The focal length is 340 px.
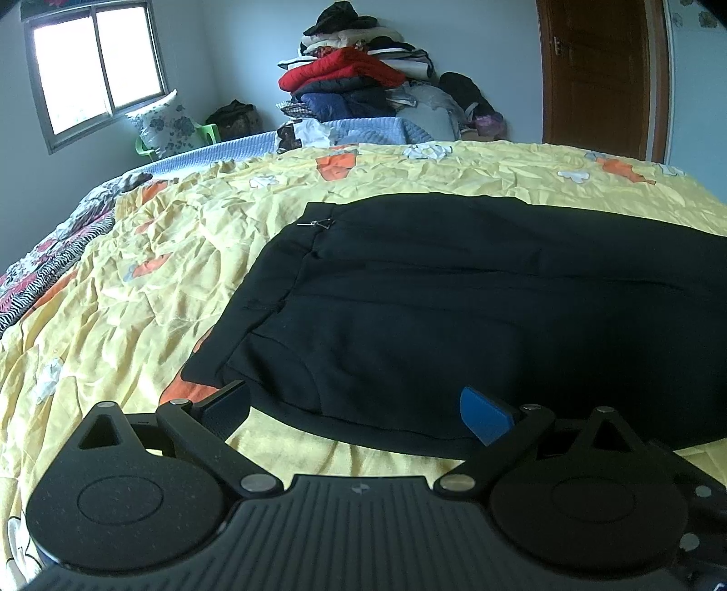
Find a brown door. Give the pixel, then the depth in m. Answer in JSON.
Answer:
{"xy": [600, 77], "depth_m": 1.516}

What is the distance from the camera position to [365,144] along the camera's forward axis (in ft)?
2.47

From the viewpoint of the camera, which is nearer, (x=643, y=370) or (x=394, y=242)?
(x=643, y=370)

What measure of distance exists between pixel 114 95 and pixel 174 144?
70.0 cm

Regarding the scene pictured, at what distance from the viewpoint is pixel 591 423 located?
77 mm

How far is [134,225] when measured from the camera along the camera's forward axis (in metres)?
0.58

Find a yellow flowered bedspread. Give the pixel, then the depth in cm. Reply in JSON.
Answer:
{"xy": [136, 295], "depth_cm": 36.8}

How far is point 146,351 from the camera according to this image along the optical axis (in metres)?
0.29

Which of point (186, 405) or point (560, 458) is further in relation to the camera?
point (186, 405)

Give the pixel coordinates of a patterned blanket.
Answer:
[45,268]

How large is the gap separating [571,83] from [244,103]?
2665mm

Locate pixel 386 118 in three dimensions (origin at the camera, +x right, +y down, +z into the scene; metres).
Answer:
(0.086, -0.618, 0.990)

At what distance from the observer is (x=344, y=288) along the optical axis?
313mm

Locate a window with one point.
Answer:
(95, 68)

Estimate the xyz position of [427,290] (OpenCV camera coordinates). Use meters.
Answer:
(0.058, -0.014, 0.288)

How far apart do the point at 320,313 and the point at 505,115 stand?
98.29 inches

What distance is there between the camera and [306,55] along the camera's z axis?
5.914 ft

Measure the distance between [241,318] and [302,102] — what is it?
6.110 feet

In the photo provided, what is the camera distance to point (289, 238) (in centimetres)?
39.7

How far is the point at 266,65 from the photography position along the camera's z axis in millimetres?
2208

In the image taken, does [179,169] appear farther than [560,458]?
Yes
